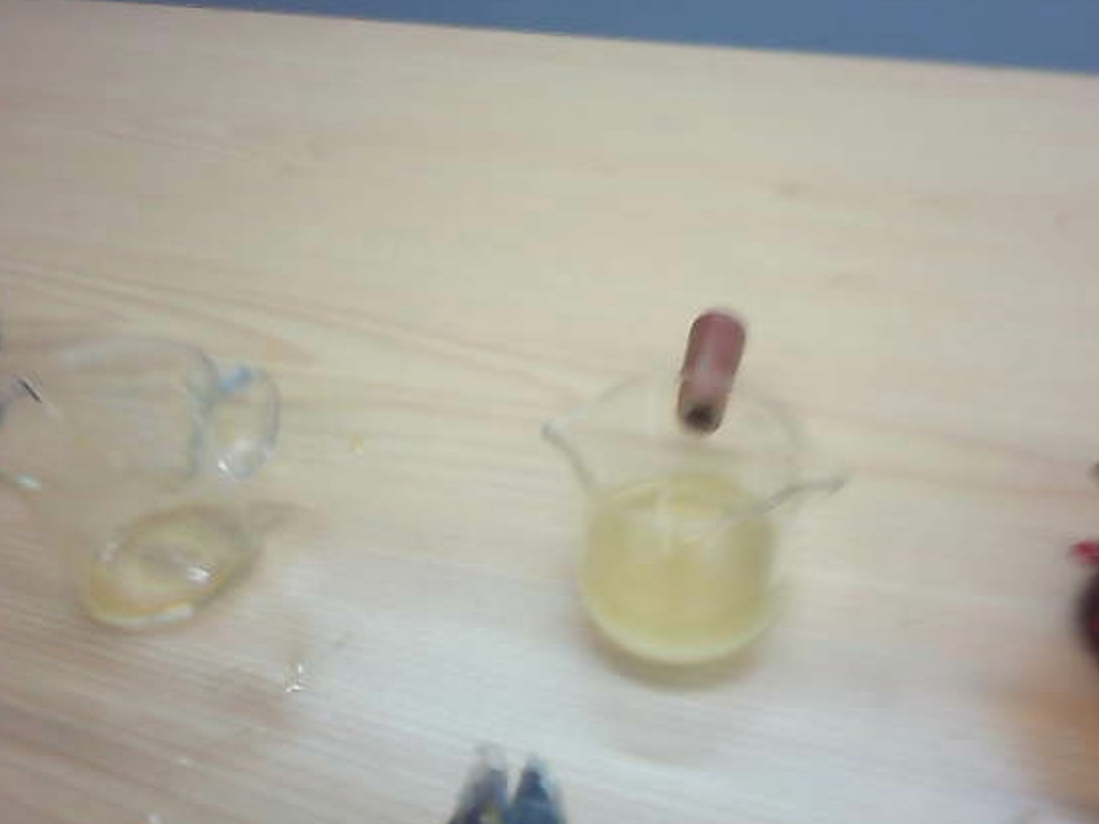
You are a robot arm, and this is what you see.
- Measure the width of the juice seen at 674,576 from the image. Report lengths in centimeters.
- 5.6 centimeters
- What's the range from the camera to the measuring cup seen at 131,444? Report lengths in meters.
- 0.318 meters
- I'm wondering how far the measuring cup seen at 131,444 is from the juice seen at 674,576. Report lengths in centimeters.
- 19.5 centimeters
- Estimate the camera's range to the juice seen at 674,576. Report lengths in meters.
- 0.270 meters
